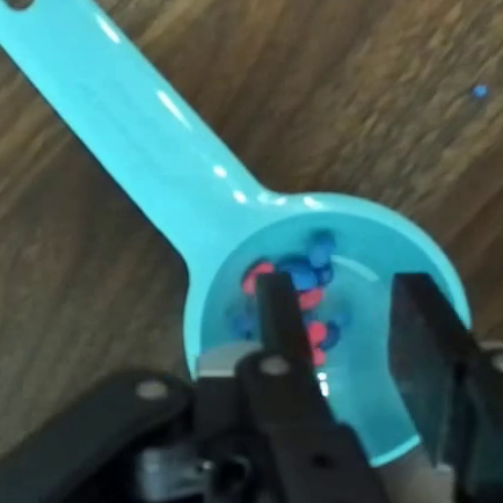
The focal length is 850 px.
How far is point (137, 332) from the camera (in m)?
0.220
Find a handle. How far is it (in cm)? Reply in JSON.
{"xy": [161, 152], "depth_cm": 19.7}
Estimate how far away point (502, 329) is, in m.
0.227
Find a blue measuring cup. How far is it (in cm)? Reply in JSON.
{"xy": [233, 225], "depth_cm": 19.2}
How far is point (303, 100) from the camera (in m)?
0.211
